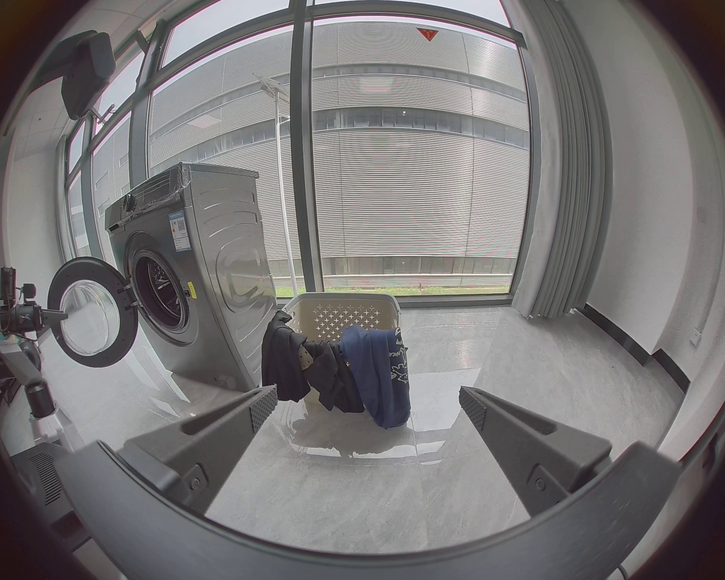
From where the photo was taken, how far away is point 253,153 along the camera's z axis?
963 millimetres

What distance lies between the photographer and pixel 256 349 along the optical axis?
0.722 meters

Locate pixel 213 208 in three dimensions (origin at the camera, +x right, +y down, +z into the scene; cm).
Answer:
(-45.2, -24.4, 47.4)

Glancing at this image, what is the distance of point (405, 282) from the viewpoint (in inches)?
52.37

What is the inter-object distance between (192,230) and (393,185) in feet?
3.334

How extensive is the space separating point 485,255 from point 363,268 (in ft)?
2.826

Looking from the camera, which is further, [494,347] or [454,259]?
[454,259]

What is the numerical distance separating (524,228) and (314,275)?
4.830 ft

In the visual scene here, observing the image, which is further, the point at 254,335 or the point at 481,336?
the point at 481,336

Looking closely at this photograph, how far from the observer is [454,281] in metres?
1.323

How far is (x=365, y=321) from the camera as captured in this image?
2.474ft

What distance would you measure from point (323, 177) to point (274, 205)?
35.2cm

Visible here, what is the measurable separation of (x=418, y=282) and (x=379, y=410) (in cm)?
96.8

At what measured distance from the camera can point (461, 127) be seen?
0.882 m

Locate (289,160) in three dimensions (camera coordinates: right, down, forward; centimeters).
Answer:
(-43.6, -75.4, 97.9)

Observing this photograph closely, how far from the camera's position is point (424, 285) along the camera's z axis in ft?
4.397

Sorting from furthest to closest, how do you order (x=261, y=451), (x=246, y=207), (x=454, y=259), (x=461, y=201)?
(x=454, y=259)
(x=461, y=201)
(x=246, y=207)
(x=261, y=451)

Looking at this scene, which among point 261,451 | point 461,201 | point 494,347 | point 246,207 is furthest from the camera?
point 461,201

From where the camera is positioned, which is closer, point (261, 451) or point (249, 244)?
point (261, 451)

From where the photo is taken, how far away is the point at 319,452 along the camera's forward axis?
19.45 inches

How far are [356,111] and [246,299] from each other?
3.694 ft

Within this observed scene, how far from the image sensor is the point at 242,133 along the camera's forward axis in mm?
905

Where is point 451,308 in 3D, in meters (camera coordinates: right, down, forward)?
(0.609, 0.130, 1.283)
